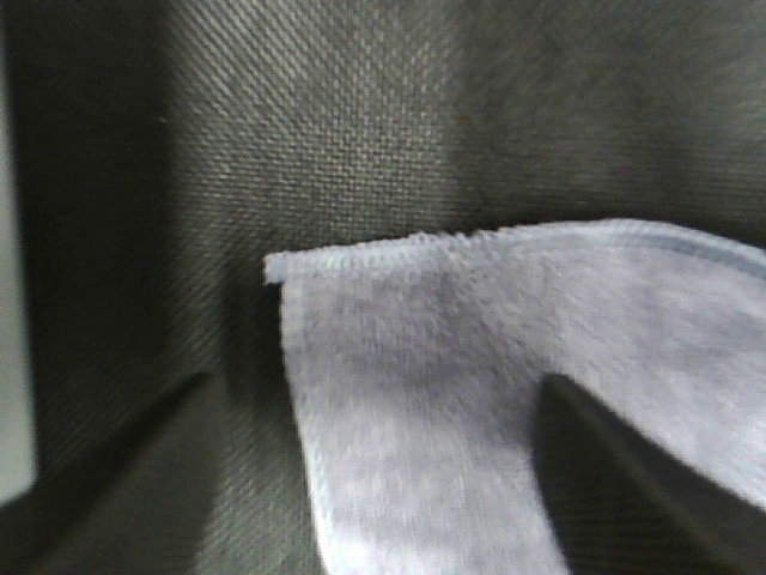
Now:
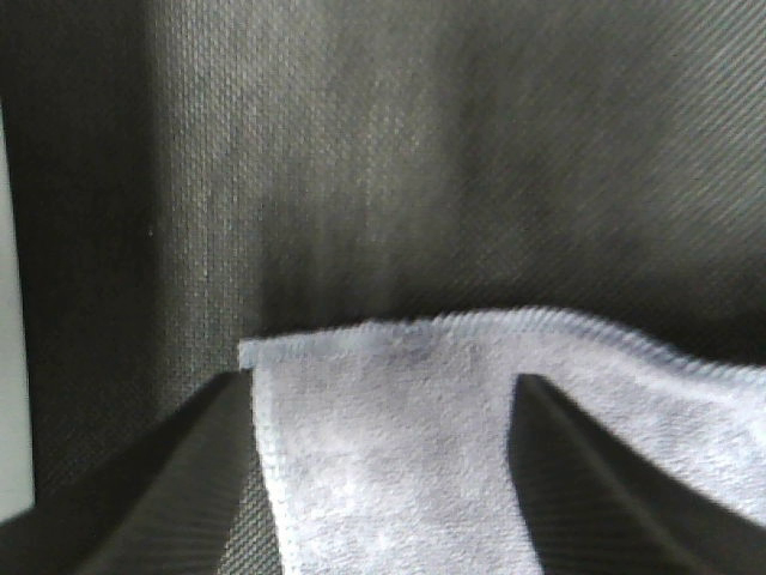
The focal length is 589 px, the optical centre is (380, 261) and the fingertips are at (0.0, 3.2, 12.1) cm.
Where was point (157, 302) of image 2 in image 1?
[169, 204]
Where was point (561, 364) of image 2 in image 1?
[656, 286]
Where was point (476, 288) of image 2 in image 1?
[554, 193]
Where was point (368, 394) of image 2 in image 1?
[419, 318]
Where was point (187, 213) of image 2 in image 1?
[206, 99]
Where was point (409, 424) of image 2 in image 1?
[465, 354]
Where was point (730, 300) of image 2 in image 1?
out of view
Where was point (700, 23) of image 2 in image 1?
out of view
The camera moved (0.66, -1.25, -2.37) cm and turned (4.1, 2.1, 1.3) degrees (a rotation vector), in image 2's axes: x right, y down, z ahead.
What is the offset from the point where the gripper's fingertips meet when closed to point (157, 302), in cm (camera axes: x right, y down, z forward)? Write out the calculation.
Match in image 1: (169, 204)
Lens distortion: small
Corrected for the turn = (169, 204) rotated by (-4.1, -2.1, -1.3) degrees = (144, 251)
Disparity in y = 251 - 302 = -51 px
Pixels from centre = 251 - 261 = -10 px
Depth = (focal length · move down - pixels from centre · move ahead) / disparity = (589 · (-1.25) - (-10) · (-2.37)) / (-51) = (-736.25 - 23.7) / (-51) = -759.95 / (-51) = 14.9 cm
Right of the camera = (x - centre x) · depth / focal length = (157 - 380) · 14.9 / 589 = -5.6 cm
Down from the camera = (y - centre y) · depth / focal length = (302 - 261) · 14.9 / 589 = 1.0 cm
From the fingertips = (right, down, depth) - fingertips = (-5.6, 1.0, 14.9) - (0.0, 3.2, 12.1) = (-5.6, -2.2, 2.8) cm
Between the fingers? no
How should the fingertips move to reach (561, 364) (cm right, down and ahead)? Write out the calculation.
Match in image 1: (656, 286)
Lens distortion: small
Corrected for the turn = (656, 286) rotated by (-4.1, -2.1, -1.3) degrees = (632, 322)
Disparity in x = 632 - 561 = 71 px
Pixels from centre = 632 - 380 = 252 px
Depth = (focal length · move right - pixels from centre · move ahead) / disparity = (589 · 0.66 - 252 · (-2.37)) / 71 = (388.74 - (-597.24)) / 71 = 985.98 / 71 = 13.9 cm
Right of the camera = (x - centre x) · depth / focal length = (561 - 380) · 13.9 / 589 = 4.3 cm
Down from the camera = (y - centre y) · depth / focal length = (364 - 261) · 13.9 / 589 = 2.4 cm
From the fingertips = (right, down, depth) - fingertips = (4.3, 2.4, 13.9) - (0.0, 3.2, 12.1) = (4.3, -0.8, 1.8) cm
Between the fingers? no
